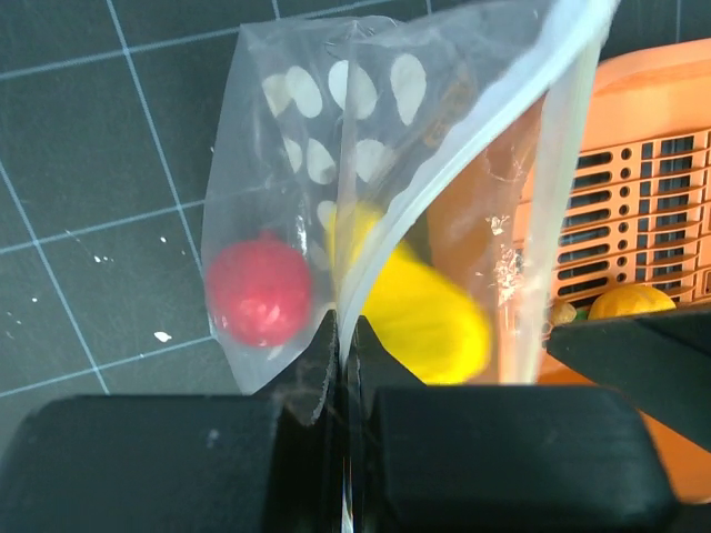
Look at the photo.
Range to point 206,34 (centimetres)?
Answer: 29
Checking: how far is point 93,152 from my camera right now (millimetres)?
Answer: 302
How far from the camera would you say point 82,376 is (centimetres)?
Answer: 35
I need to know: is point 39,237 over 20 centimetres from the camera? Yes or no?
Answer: yes
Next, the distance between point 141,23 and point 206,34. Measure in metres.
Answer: 0.04
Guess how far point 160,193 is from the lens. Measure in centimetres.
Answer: 32
